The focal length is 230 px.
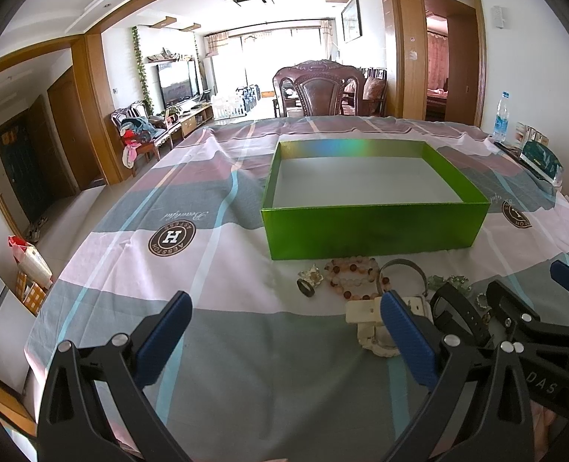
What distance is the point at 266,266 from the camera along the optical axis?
0.261 meters

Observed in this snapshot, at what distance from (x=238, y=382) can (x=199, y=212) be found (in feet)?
0.914

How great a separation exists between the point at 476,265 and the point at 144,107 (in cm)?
417.5

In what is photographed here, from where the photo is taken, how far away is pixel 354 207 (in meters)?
0.211

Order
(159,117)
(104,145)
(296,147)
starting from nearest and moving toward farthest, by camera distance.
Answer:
(296,147)
(104,145)
(159,117)

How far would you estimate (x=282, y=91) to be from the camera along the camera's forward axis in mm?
973

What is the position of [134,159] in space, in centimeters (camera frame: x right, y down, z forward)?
(-199.2, -94.2, 245.8)

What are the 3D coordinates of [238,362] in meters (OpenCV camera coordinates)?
(-0.040, 0.117, 0.176)

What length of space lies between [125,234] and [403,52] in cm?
250.1

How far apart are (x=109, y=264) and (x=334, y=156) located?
42.3 cm

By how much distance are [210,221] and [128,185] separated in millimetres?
2867

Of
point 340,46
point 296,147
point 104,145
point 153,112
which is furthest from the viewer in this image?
point 340,46

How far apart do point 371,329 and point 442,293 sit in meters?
0.077

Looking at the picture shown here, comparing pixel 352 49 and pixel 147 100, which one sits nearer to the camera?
pixel 147 100

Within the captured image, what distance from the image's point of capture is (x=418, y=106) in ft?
5.866

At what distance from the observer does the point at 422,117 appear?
185.7 centimetres

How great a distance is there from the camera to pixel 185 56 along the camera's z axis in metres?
3.537

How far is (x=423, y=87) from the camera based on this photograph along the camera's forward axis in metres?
1.642

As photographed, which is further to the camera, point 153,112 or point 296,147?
point 153,112

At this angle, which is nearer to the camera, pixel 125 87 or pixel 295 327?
pixel 295 327

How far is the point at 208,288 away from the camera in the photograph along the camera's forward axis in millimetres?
245

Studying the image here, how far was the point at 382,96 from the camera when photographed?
2.146 m

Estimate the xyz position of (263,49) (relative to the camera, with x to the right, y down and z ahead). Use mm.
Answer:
(-508, -4364, 4234)
